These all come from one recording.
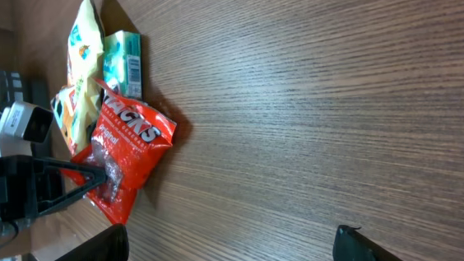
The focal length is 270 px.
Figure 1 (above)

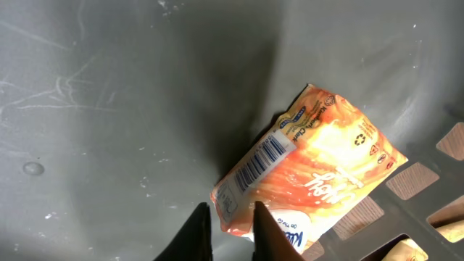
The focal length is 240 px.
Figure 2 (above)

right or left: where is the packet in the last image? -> right
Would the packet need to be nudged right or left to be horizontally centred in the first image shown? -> right
